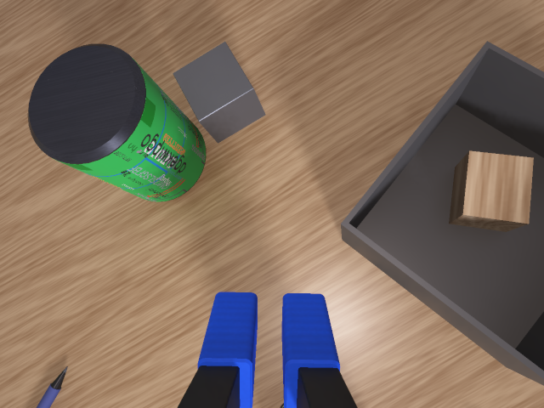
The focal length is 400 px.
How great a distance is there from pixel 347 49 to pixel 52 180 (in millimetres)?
271

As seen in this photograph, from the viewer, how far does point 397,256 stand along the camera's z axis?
283 millimetres

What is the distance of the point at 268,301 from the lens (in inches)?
11.63

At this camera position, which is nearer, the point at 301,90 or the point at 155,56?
the point at 301,90

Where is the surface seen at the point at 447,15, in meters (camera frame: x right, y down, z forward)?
(0.137, -0.147, 0.315)

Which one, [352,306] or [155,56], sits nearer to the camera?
[352,306]

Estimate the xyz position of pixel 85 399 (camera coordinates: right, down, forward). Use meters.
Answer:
(-0.140, 0.147, 0.304)

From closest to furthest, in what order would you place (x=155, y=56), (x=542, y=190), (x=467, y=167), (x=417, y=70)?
(x=467, y=167)
(x=542, y=190)
(x=417, y=70)
(x=155, y=56)

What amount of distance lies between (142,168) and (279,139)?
11.3 centimetres

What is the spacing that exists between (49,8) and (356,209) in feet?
1.188

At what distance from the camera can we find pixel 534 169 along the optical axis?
0.278 metres

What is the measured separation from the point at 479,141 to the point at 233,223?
18.9 cm

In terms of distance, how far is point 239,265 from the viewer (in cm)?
30.4

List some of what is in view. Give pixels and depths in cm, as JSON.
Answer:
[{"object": "can", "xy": [115, 124], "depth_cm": 22.0}, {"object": "block", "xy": [491, 191], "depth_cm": 24.7}, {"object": "bin", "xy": [461, 253], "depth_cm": 27.6}]

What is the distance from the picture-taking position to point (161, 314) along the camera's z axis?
0.308 m

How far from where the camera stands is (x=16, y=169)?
1.173 feet

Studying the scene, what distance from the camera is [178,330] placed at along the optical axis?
30.3 cm

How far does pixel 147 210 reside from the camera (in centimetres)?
32.7
